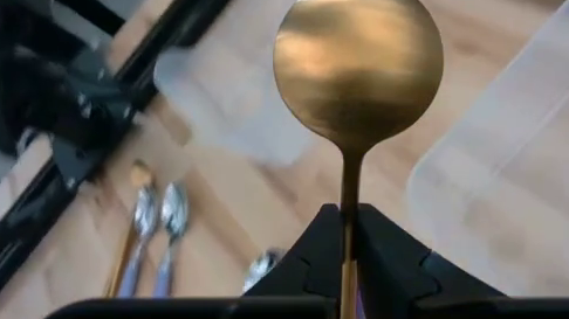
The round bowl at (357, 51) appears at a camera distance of 9 centimeters.
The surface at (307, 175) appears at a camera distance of 32 centimeters.
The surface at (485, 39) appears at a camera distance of 27 centimeters.
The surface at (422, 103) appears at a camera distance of 9 centimeters.
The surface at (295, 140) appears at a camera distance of 33 centimeters.
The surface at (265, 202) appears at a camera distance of 33 centimeters.
